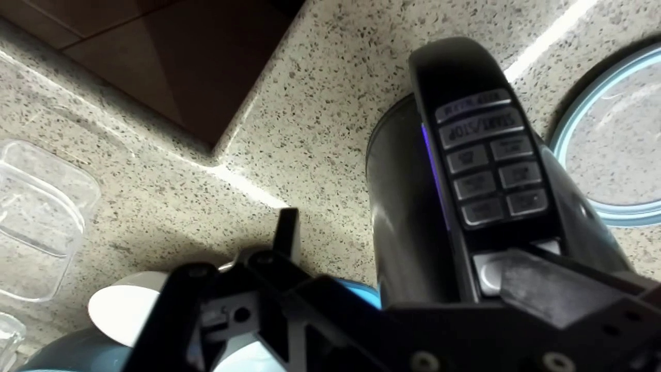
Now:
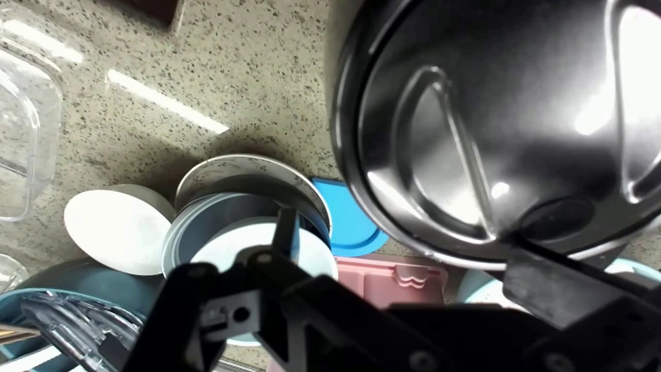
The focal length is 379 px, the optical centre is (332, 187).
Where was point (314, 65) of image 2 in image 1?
[337, 195]
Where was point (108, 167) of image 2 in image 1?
[131, 252]
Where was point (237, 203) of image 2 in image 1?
hidden
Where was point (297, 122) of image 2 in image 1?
[315, 234]
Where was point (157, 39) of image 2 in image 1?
[200, 162]
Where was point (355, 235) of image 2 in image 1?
hidden
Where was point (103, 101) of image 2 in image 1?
[138, 202]
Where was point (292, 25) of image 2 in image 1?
[323, 166]
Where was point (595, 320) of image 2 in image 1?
on the gripper
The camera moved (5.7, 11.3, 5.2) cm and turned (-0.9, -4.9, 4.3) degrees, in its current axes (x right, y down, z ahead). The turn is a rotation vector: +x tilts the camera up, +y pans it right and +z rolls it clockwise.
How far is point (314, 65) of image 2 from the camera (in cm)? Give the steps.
Same point in image 1: (337, 195)
Lens distortion: small
With the camera's turn undone = (337, 195) rotated by (0.9, 4.9, -4.3) degrees = (370, 187)
Disparity in y = 187 − 65 = 122 px
Pixels from centre = 187 − 187 = 0 px
Depth = (focal length × move down − pixels from centre × move ahead) / disparity = (379 × 11.3 − 0 × 5.2) / 122 = (4282.7 − 0) / 122 = 4282.7 / 122 = 35.1 cm
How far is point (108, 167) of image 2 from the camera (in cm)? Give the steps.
Same point in image 1: (131, 252)
Lens distortion: small
With the camera's turn undone = (131, 252) rotated by (0.9, 4.9, -4.3) degrees = (176, 257)
Disparity in y = 257 − 167 = 90 px
Pixels from centre = 257 − 187 = 70 px
Depth = (focal length × move down − pixels from centre × move ahead) / disparity = (379 × 11.3 − 70 × 5.2) / 90 = (4282.7 − 364) / 90 = 3918.7 / 90 = 43.5 cm
